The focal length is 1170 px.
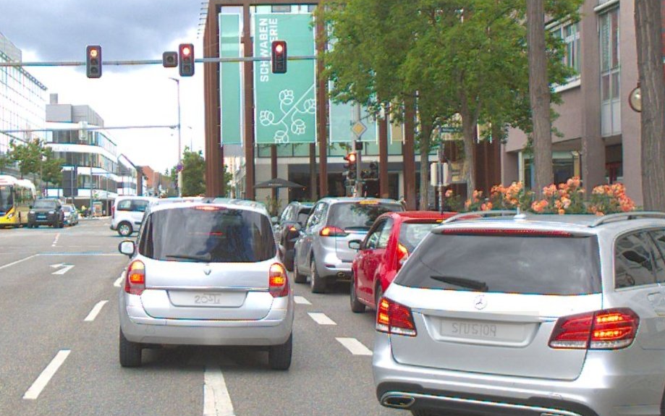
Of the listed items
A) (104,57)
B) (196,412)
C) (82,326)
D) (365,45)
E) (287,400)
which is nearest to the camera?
(196,412)

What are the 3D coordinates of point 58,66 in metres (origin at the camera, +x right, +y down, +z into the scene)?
(-9.05, -4.49, 38.04)

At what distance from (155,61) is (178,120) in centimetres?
3055

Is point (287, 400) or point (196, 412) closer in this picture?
point (196, 412)

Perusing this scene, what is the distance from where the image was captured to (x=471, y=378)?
7.24 metres

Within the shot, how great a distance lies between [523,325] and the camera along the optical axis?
7203 mm

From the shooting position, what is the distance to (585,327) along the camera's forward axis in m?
7.03

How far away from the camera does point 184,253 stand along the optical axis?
10694 mm

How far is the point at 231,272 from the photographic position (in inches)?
420

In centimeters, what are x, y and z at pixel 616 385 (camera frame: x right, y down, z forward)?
(162, 98, 692)

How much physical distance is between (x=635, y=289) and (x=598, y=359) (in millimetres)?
555

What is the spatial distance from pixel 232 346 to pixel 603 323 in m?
4.99

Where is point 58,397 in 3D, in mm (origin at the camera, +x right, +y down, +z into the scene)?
(-2137, 1417, 8998)

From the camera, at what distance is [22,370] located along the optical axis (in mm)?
10442

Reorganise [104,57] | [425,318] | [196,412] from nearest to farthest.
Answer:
[425,318] < [196,412] < [104,57]

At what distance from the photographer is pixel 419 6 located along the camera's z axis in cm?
2778

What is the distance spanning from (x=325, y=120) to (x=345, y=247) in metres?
52.7

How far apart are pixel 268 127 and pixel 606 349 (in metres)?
62.4

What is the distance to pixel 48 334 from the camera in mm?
13269

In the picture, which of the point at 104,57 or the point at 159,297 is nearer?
the point at 159,297

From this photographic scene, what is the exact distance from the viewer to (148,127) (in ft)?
225

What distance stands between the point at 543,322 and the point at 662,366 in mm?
791

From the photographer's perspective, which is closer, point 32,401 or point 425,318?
point 425,318
